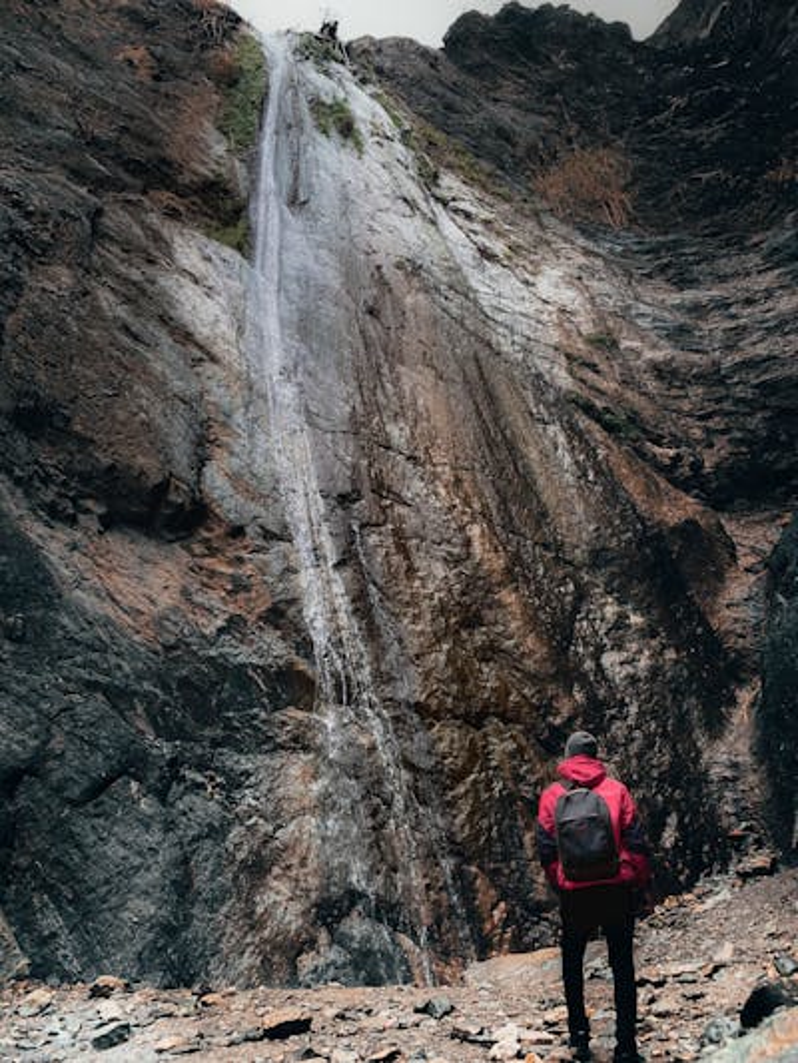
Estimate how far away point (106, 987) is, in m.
5.992
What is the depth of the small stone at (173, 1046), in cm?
518.4
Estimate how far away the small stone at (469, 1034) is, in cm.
529.1
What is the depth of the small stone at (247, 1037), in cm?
534.4
